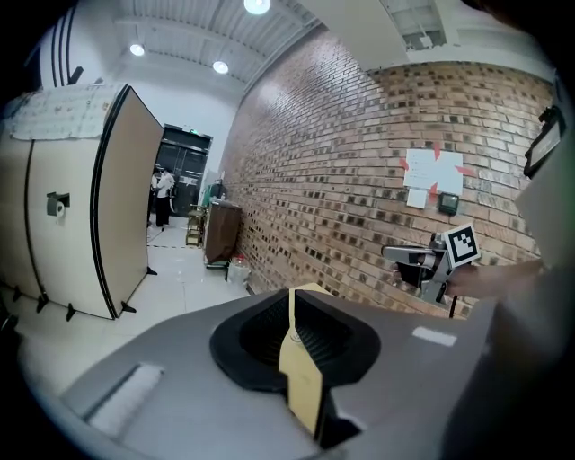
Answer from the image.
[request] Depth of the long brick wall near (342, 180) from the viewer?
A. 84.9 centimeters
B. 28.3 centimeters
C. 49.1 centimeters
[reply] A
[request] What's the straight distance from point (351, 141) over to the long brick wall near (342, 180)?
A. 48.8 centimeters
B. 17.2 centimeters
C. 29.0 centimeters
[reply] C
[request] Where along the depth axis is the brown cabinet near (221, 234), counting from the camera?
A. 177.2 centimeters
B. 372.5 centimeters
C. 84.3 centimeters
[reply] A
[request] In this image, is point (329, 172) over 130 centimeters away from the camera?
A. No
B. Yes
[reply] A
[request] how far away is point (196, 297) from the camera in this shot
A. 571.0 centimeters
B. 269.4 centimeters
C. 127.1 centimeters
[reply] C
[request] Of point (351, 141) and point (305, 119), which one is farther from the camera?
A. point (305, 119)
B. point (351, 141)
[reply] A
